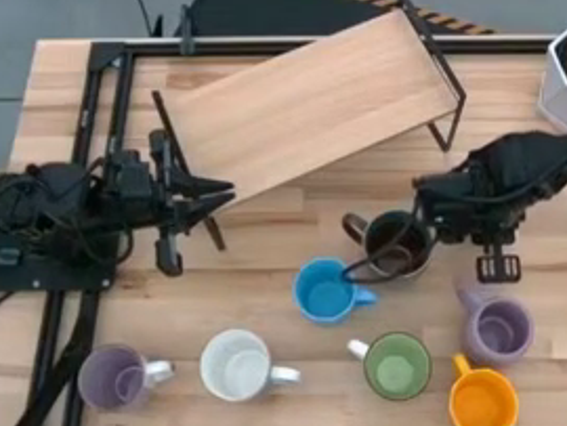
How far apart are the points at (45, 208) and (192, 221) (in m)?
0.17
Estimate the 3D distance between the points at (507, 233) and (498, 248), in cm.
2.6
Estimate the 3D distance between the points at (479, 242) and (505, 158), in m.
0.21
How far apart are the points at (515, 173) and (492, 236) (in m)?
0.19
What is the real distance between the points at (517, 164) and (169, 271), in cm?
42.2
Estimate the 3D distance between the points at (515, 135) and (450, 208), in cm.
11.9
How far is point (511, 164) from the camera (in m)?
0.72
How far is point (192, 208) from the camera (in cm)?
81.5
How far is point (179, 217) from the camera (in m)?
0.80
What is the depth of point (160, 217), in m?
0.80
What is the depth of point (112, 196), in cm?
80.8
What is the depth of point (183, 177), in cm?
82.8
